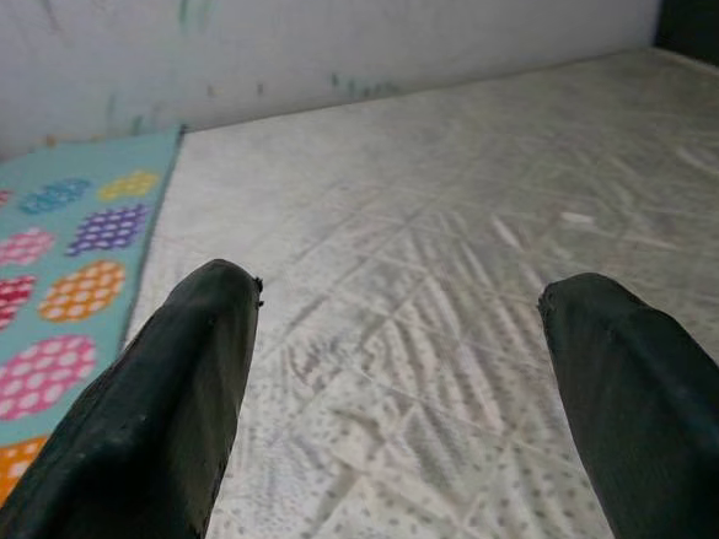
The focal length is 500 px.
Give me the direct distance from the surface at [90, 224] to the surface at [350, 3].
It's about 74.9 cm.
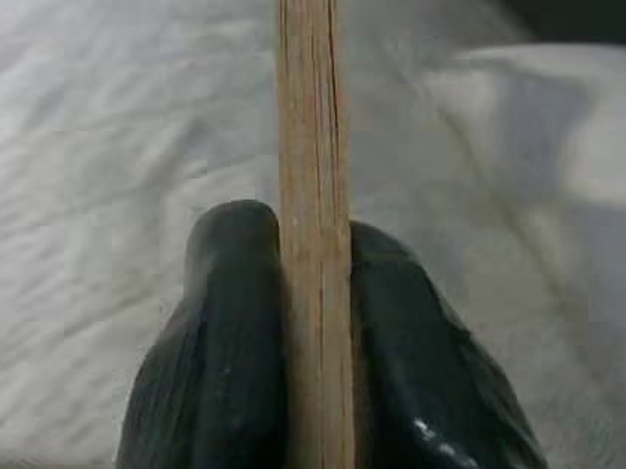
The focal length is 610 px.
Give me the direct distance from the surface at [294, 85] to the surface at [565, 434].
It's about 47.8 cm.
